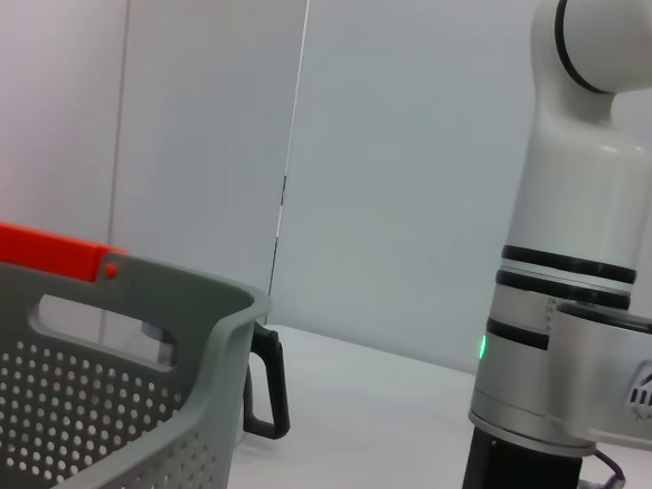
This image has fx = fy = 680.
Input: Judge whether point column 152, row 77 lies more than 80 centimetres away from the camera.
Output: no
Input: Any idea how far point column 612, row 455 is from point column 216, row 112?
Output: 56.1 centimetres
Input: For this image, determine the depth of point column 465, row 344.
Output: 90.3 centimetres
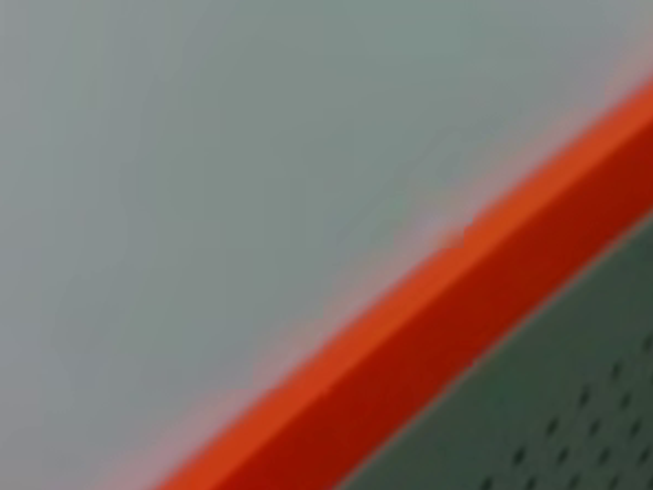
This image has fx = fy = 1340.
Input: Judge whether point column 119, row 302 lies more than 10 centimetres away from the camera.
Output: yes
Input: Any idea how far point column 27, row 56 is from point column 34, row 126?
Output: 1.1 centimetres
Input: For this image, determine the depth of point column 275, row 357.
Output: 24.6 centimetres
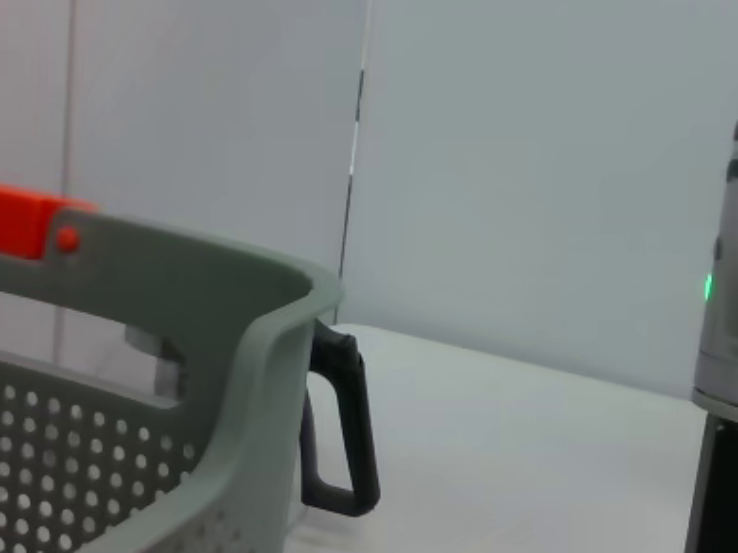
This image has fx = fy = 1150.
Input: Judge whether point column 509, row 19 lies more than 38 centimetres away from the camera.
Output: yes
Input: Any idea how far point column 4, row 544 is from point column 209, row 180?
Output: 37.1 centimetres
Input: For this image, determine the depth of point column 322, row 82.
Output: 91.1 centimetres
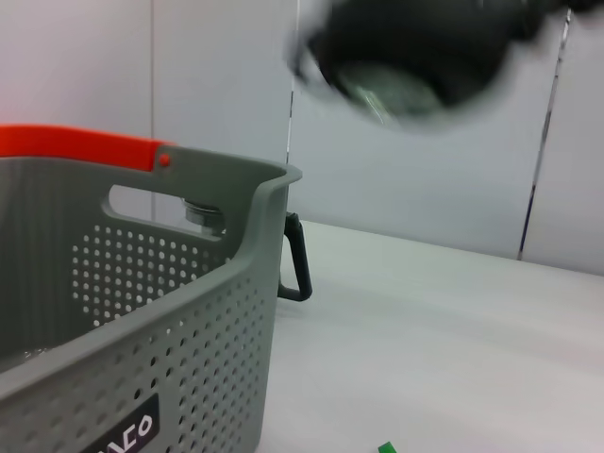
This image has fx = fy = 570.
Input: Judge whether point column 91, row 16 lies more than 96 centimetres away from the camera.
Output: no
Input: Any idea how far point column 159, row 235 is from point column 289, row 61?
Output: 57.1 centimetres
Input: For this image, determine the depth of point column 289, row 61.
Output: 92.5 centimetres
